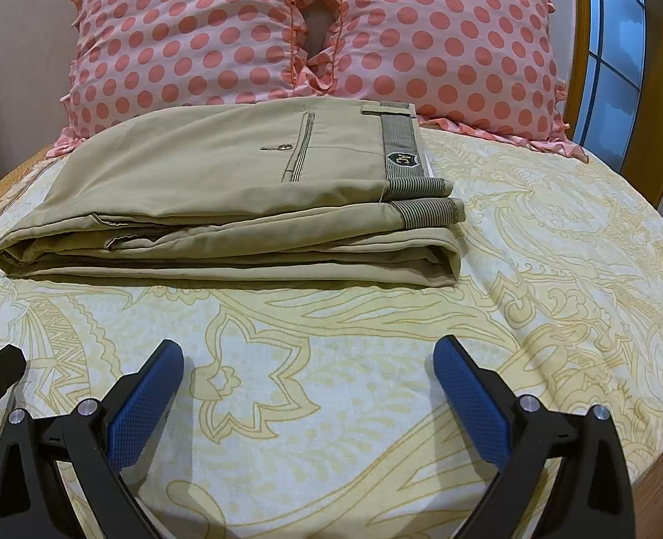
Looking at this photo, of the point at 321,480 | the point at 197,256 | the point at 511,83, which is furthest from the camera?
the point at 511,83

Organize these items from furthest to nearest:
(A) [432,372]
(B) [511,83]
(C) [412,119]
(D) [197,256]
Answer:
1. (B) [511,83]
2. (C) [412,119]
3. (D) [197,256]
4. (A) [432,372]

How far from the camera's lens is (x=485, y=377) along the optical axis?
0.265ft

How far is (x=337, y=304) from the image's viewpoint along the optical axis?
13.4 centimetres

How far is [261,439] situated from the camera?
0.088 metres

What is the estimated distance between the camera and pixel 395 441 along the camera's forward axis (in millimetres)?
90

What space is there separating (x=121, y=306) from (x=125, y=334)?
0.065ft

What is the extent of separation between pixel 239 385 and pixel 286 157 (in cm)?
15.8

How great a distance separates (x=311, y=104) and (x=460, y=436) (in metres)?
0.292

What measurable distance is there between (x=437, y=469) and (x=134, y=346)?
131 millimetres

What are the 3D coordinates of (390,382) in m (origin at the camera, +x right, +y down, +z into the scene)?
(0.023, 0.043, 0.107)

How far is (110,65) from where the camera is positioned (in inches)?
11.42

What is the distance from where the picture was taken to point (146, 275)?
5.39 inches

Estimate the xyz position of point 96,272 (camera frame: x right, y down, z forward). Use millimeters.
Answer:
(-134, 3, 134)

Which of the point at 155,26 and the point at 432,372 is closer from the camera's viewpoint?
the point at 432,372

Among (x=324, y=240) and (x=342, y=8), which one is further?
(x=342, y=8)

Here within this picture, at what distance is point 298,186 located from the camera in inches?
5.59

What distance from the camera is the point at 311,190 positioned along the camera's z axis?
0.141 metres

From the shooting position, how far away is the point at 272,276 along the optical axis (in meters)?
0.141

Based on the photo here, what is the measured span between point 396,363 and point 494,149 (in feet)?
1.088

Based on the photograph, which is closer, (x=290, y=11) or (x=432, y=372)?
(x=432, y=372)

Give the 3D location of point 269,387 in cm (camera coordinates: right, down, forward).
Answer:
(-2.2, 4.4, 10.3)

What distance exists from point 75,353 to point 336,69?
45.0cm
